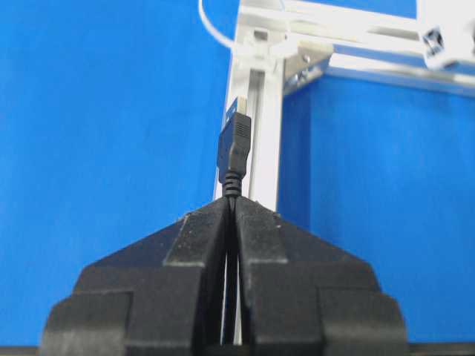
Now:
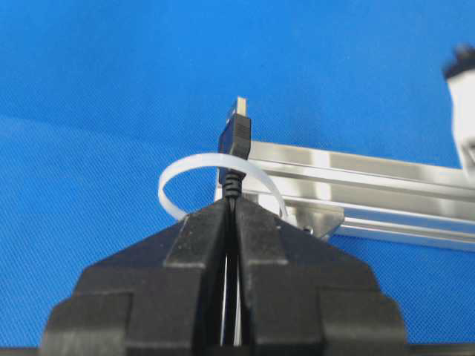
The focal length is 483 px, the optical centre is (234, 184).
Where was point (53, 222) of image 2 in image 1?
[112, 62]
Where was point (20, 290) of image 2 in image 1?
[91, 103]
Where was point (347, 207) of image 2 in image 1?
[337, 43]
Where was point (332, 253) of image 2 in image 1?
on the gripper
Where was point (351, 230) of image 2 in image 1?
[339, 70]
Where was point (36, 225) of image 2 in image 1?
[100, 63]
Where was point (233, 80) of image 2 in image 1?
out of view
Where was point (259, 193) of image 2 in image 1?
[268, 32]
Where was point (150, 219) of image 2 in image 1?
[185, 62]
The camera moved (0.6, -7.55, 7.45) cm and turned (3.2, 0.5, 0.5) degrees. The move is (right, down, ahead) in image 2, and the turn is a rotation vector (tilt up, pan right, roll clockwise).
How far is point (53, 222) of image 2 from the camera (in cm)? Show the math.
In image 1: (112, 62)
Lens distortion: small
Corrected for the turn = (112, 62) rotated by (-3.2, -0.5, -0.5) degrees = (108, 91)
Shift in y = 91 − 222 = -131 px
Pixels from centre = 91 − 184 = -93 px
Depth = (focal length × move down − pixels from centre × move ahead) / shift = (483 × (-7.55) − (-93) × 7.45) / (-131) = (-3646.65 − (-692.85)) / (-131) = -2953.8 / (-131) = 22.5 cm
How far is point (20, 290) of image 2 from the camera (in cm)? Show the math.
In image 1: (91, 103)
Lens distortion: small
Corrected for the turn = (91, 103) rotated by (-3.2, -0.5, -0.5) degrees = (87, 132)
Shift in y = 132 − 290 = -158 px
Pixels from centre = 132 − 184 = -52 px
Depth = (focal length × move down − pixels from centre × move ahead) / shift = (483 × (-7.55) − (-52) × 7.45) / (-158) = (-3646.65 − (-387.4)) / (-158) = -3259.25 / (-158) = 20.6 cm
